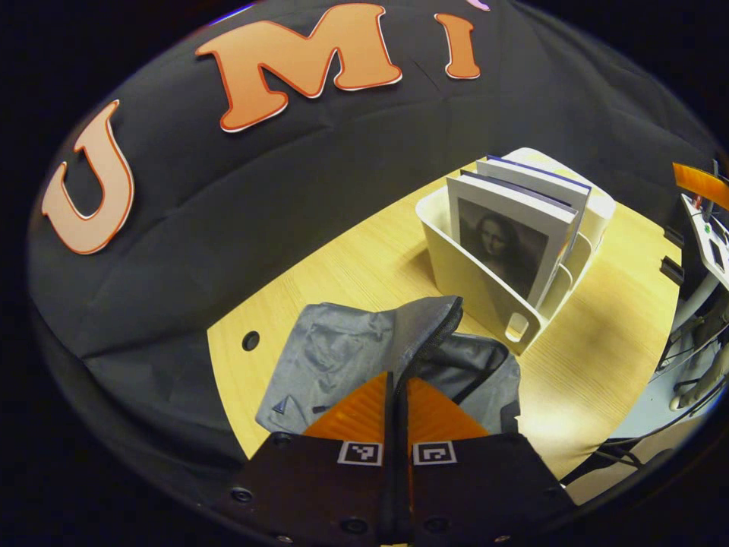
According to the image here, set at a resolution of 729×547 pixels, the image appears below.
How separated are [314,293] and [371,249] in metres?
0.179

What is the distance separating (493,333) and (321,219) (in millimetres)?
468

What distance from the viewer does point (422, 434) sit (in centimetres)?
7.6

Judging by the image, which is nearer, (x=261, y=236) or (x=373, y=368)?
(x=373, y=368)

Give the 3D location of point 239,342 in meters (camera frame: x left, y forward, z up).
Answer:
(0.315, 0.526, -0.189)

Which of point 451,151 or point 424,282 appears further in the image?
point 451,151

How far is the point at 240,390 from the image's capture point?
0.436 metres

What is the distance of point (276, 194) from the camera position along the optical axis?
453 mm

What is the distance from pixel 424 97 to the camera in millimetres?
433

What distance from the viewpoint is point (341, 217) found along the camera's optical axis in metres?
0.599

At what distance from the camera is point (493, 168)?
284 millimetres

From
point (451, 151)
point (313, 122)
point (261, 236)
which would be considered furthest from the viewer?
point (451, 151)

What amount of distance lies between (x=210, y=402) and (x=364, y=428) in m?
0.653

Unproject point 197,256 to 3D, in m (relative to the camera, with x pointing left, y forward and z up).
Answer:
(0.363, 0.433, 0.044)

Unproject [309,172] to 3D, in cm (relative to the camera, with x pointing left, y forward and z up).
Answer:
(11.9, 45.7, 23.8)

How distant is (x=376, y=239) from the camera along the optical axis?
1.962 feet

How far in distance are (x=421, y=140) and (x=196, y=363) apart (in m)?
0.960

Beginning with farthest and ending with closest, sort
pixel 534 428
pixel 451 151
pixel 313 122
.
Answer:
1. pixel 451 151
2. pixel 313 122
3. pixel 534 428

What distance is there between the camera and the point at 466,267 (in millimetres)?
310

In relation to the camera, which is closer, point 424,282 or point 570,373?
point 570,373

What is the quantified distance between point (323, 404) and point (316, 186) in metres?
0.477

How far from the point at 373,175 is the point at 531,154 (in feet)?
1.217

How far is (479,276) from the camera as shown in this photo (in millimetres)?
295
